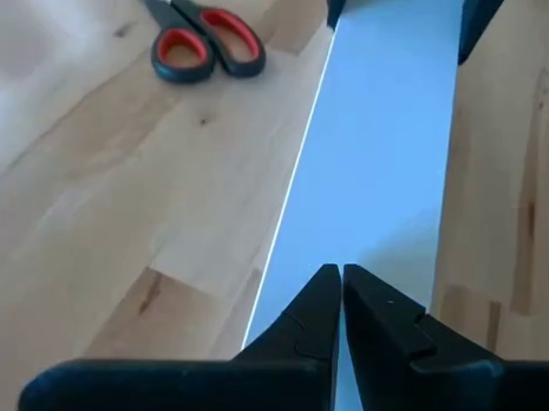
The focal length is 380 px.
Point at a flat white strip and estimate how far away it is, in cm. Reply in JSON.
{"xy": [387, 154], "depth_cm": 12.6}
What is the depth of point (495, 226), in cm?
21.3
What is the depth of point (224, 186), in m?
0.202
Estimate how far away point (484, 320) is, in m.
0.180
